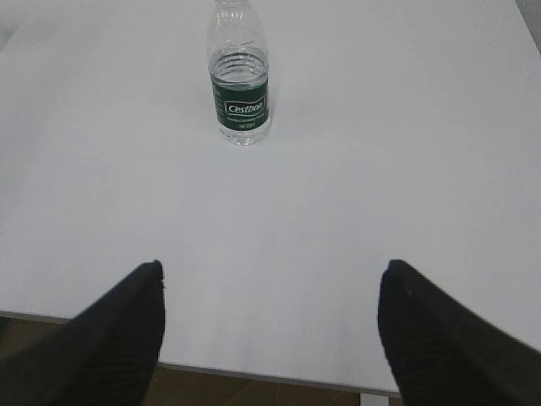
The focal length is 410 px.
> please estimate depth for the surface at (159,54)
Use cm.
approximately 56.7 centimeters
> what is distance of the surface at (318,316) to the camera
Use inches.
approximately 13.5 inches
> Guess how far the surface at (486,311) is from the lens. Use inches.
approximately 13.5 inches
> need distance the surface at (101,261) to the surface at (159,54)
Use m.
approximately 0.313 meters
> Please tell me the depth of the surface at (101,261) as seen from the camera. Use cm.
approximately 37.6 centimeters
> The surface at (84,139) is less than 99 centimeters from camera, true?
yes
